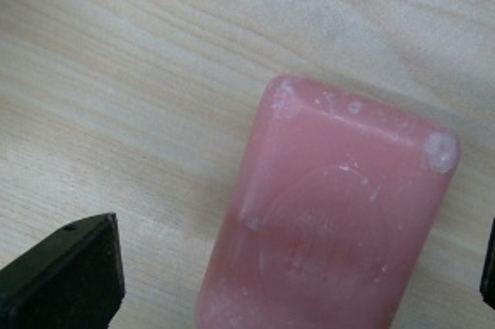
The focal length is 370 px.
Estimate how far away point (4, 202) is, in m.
0.132
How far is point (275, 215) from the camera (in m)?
0.094
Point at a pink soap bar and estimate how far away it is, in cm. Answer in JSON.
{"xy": [349, 164], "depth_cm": 9.1}
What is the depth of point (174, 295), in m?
0.132
